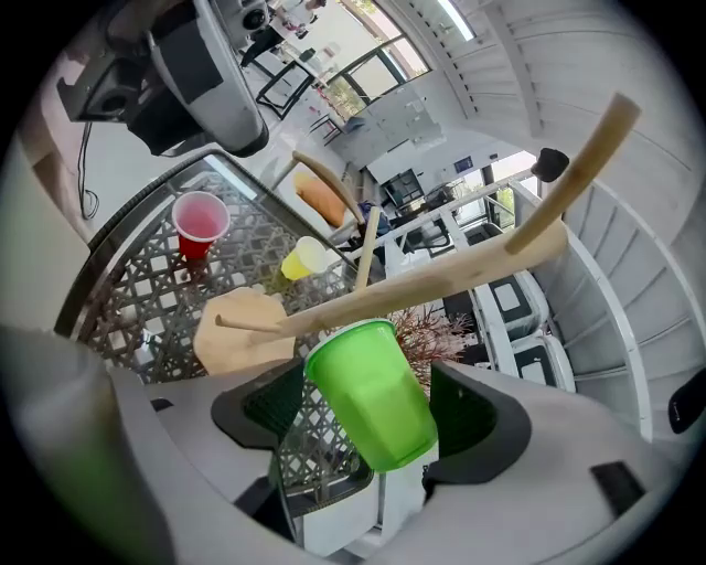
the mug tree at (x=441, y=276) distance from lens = 3 inches
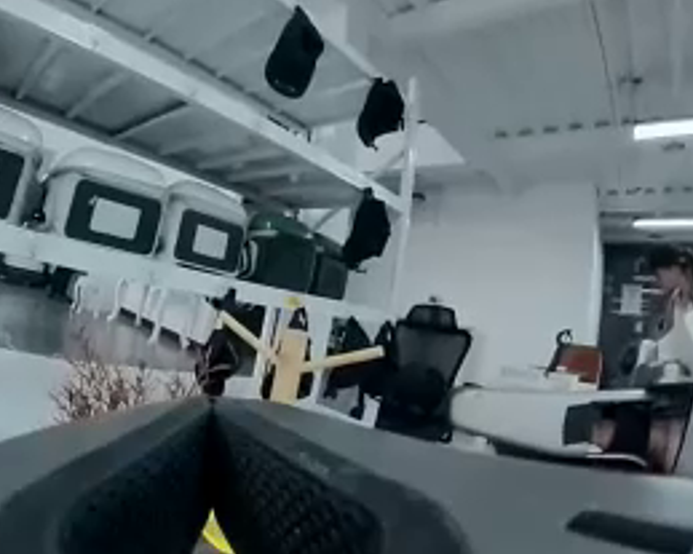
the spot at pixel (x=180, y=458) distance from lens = 4 inches
